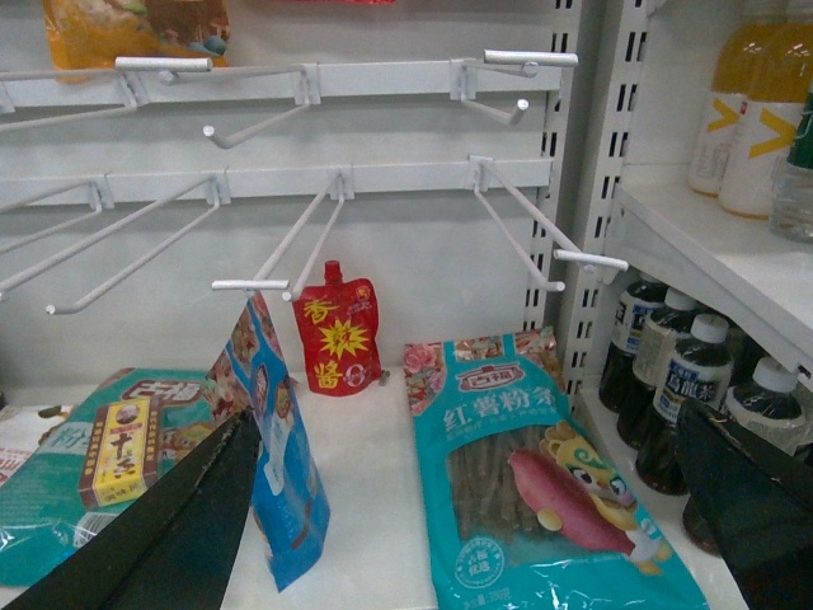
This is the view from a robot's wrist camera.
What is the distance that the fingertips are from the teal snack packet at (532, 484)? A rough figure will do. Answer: approximately 0.38 m
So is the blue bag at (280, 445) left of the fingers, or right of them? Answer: left
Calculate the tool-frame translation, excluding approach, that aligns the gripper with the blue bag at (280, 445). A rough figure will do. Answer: left: 0.12 m / down: 0.22 m
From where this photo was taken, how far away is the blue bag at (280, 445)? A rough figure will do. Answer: approximately 0.40 m
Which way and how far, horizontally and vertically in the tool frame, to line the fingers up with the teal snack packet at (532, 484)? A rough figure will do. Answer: right: 0.10 m / down: 0.29 m
